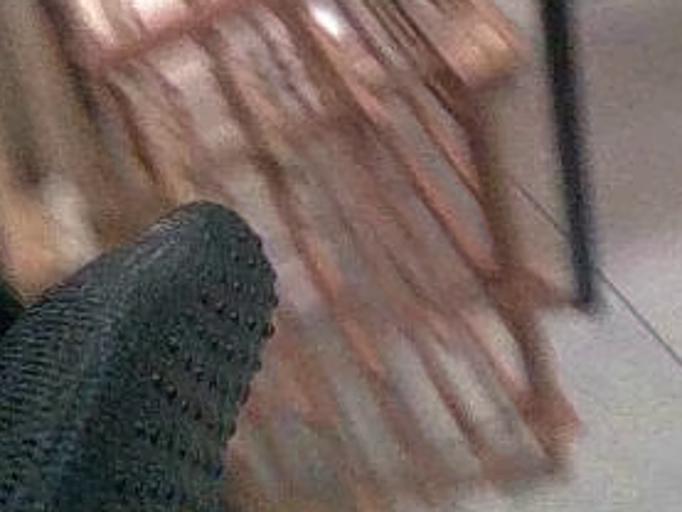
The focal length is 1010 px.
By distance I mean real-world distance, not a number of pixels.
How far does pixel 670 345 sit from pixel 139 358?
29.71 inches

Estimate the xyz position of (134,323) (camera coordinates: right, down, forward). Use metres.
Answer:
(-0.015, 0.005, 0.078)

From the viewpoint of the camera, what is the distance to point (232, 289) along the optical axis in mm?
96

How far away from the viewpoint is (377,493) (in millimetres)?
758

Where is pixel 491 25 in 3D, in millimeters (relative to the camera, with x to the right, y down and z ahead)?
(70, -108, 463)

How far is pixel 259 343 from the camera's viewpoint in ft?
0.336

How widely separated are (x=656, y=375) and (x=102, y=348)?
747 millimetres

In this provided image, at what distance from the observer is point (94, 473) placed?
0.231 ft

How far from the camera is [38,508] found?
6.6 centimetres

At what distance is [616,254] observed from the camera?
833 mm

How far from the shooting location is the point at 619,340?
793 millimetres

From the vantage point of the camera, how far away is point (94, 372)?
0.239ft

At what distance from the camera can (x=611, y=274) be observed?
82.5cm

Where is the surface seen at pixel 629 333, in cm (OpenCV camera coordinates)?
(23.2, 6.3, 79.4)
